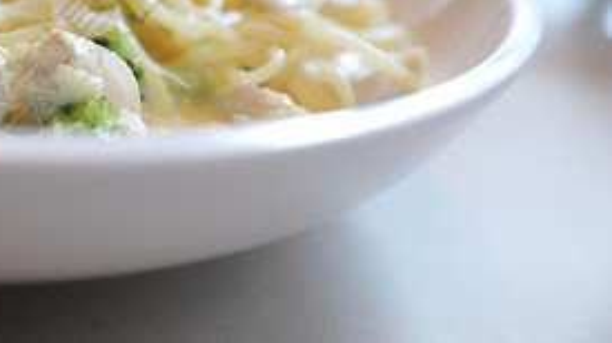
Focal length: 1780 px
> Please report the distance between the lens and the chicken piece near 72,76. Give it in centimeters.
39.0
